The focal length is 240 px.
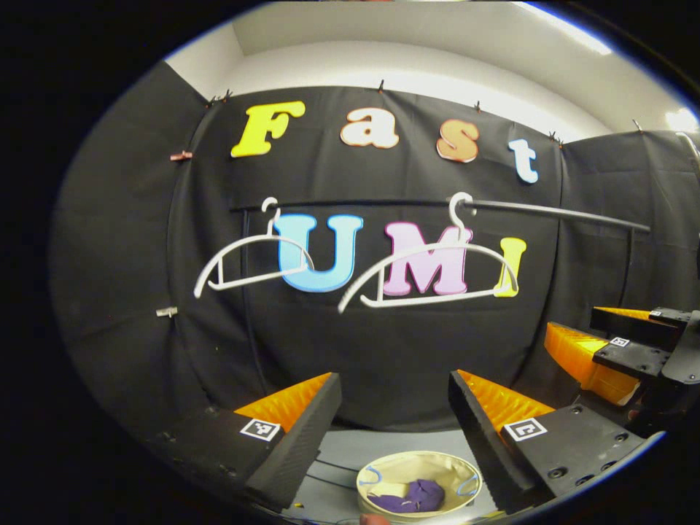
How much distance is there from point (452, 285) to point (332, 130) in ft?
2.900

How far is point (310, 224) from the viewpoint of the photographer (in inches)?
33.50

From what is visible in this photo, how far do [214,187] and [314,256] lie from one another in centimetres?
56.1

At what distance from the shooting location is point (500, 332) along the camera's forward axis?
87.9cm

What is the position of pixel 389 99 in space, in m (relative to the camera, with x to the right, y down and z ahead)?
(0.130, -0.841, 0.803)

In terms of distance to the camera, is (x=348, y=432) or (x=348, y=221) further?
(x=348, y=432)

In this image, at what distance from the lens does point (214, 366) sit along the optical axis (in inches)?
35.43

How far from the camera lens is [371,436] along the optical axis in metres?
0.951

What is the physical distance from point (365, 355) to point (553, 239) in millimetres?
1086

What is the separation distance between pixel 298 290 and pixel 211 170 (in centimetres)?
70.4

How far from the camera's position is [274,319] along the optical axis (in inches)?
34.83

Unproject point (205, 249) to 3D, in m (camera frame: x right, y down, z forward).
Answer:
(-0.624, -0.063, 0.862)

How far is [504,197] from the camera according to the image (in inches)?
32.19

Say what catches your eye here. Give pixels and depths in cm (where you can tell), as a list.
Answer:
- black rail [555, 211]: 24.5 cm
- round cream laundry hamper [417, 467]

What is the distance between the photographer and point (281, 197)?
0.844 metres

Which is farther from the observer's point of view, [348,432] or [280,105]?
[348,432]

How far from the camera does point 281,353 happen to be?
0.898m
